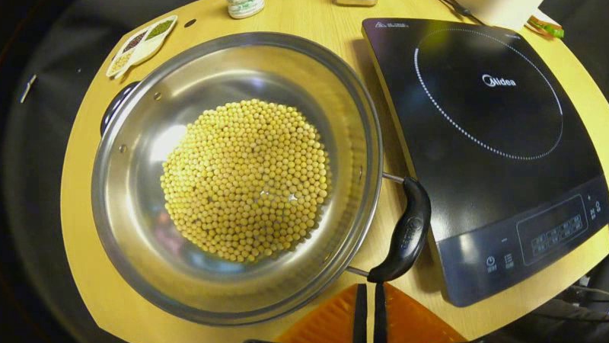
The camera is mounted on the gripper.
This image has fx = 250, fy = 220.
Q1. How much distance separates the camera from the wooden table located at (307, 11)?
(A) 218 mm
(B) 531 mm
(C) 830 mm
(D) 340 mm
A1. D

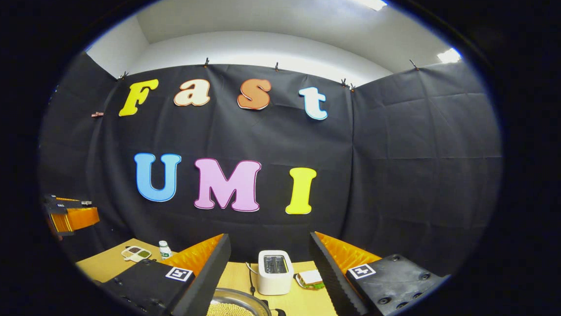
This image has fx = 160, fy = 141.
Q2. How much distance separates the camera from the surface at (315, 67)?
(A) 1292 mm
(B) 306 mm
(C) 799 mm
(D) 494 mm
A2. A

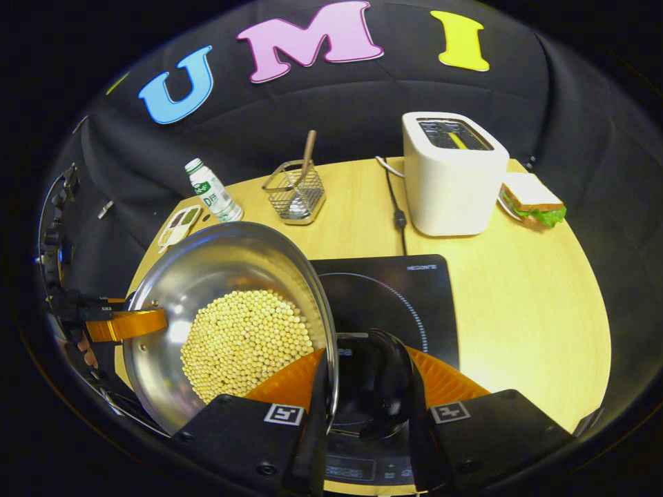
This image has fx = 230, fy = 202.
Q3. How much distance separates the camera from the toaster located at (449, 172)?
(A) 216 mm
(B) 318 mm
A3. A

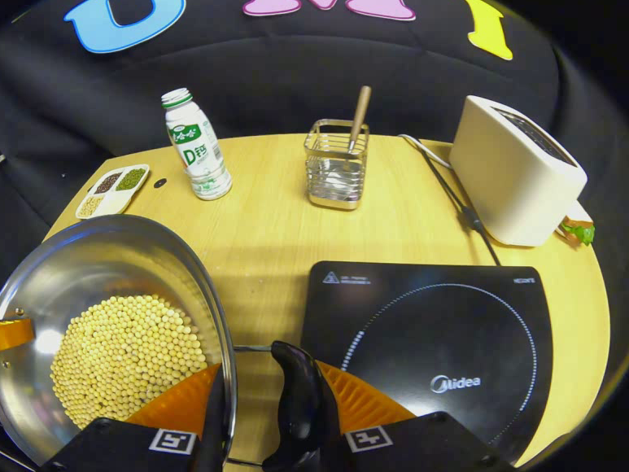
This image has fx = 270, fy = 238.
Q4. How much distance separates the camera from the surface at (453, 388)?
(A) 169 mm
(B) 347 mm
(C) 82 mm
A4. A

